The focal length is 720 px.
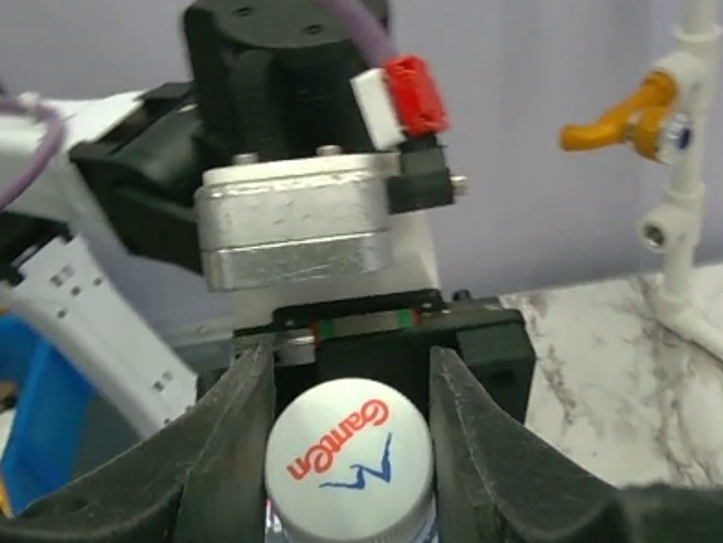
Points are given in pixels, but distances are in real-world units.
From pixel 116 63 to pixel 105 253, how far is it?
23.6 centimetres

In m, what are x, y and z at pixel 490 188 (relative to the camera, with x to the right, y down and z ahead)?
(0.138, -0.088, 0.765)

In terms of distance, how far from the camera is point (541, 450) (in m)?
0.089

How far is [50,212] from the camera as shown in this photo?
0.377 m

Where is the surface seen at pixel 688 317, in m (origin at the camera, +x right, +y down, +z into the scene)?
(0.331, 0.046, 0.713)

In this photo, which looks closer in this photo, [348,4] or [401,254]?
[348,4]

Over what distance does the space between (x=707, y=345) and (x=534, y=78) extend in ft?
1.031

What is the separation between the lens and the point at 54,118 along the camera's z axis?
0.358 m

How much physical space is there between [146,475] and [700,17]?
1.851ft

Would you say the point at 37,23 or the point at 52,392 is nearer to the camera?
the point at 37,23

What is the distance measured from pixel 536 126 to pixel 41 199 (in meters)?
0.496

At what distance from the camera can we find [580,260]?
83.7cm

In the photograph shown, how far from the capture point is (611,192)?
77.4 centimetres

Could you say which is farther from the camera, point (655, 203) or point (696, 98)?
point (655, 203)

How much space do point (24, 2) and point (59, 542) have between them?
0.684 metres

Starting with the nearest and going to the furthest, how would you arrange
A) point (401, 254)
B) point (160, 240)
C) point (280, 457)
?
point (280, 457)
point (401, 254)
point (160, 240)

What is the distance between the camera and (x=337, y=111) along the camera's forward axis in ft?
0.753

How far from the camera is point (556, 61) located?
0.673 m

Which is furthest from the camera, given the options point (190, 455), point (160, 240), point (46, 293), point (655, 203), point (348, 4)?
point (655, 203)

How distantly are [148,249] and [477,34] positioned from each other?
44.2 centimetres

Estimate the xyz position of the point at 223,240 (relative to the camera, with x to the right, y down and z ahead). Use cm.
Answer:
(-2.9, -0.7, 15.6)

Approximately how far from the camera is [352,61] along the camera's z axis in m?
0.220

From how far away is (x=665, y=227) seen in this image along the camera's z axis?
63.2cm
